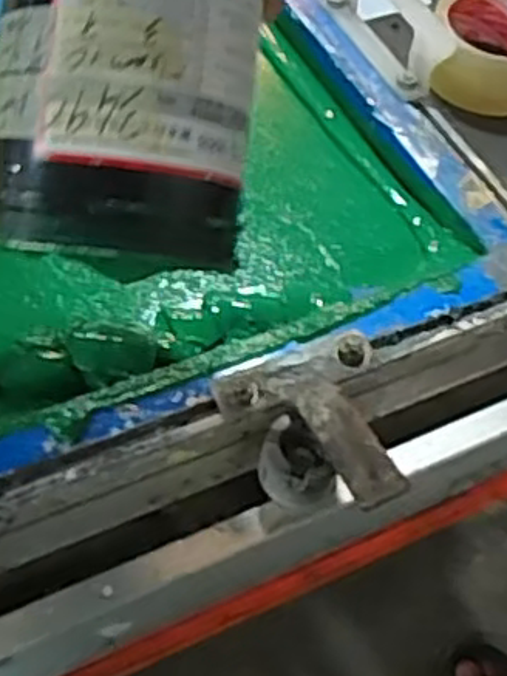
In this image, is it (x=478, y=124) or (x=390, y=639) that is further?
(x=390, y=639)

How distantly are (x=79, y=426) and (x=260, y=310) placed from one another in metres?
0.123

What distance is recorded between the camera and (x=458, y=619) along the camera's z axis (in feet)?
4.504

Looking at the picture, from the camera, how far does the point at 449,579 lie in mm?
1409

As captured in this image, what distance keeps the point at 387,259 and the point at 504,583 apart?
3.276 feet

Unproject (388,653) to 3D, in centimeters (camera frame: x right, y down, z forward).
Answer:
(18.0, 41.2, 132.2)

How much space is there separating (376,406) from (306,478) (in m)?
0.069

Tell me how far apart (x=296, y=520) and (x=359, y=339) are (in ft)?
0.301

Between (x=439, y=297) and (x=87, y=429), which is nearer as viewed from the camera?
(x=87, y=429)

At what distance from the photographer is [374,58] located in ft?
2.003

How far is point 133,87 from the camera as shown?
31.3 cm

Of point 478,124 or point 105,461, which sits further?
point 478,124

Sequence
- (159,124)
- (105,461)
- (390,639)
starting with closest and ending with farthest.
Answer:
(159,124) → (105,461) → (390,639)

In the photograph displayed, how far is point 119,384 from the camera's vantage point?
0.452 m

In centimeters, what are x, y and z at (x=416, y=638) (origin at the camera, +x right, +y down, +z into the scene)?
(22.1, 39.8, 133.9)

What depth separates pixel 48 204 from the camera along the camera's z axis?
0.316 metres

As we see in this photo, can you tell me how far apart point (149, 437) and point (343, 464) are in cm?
9.1

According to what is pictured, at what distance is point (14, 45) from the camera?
1.066 ft

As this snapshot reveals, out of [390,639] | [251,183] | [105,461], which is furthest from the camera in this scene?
[390,639]

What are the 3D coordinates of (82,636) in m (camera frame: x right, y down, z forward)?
(-0.076, 0.129, 0.435)

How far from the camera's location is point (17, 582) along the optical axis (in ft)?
1.426

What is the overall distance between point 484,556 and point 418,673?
21.6cm

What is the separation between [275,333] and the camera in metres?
0.477
